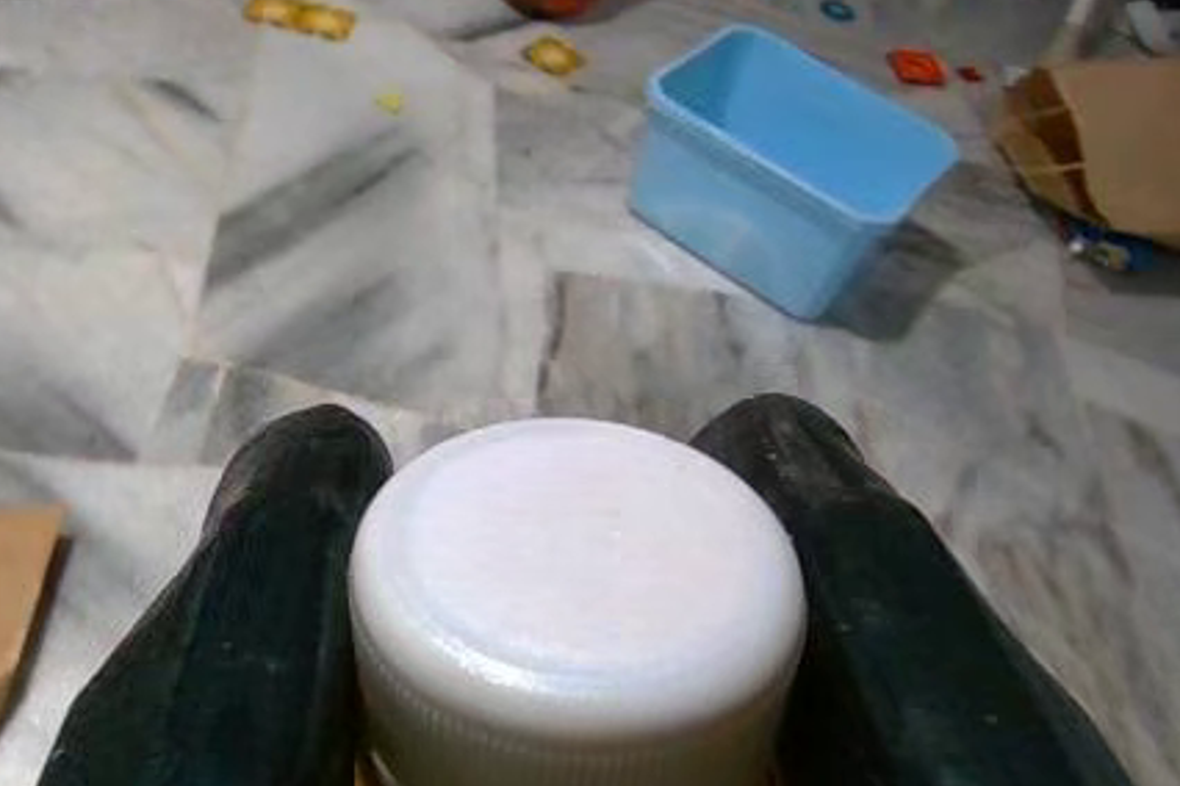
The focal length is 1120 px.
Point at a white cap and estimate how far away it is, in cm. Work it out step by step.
Pixel: (583, 604)
Edge pixels: (358, 662), (793, 662)
Apparent size = 793 − 358 = 435 px
Real size ≈ 2.4 cm
Depth = focal length × real size ÷ apparent size = 1120 × 2.4 ÷ 435 = 6.2 cm
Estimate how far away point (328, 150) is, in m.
1.311
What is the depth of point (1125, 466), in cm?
122.1
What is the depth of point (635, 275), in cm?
126.9
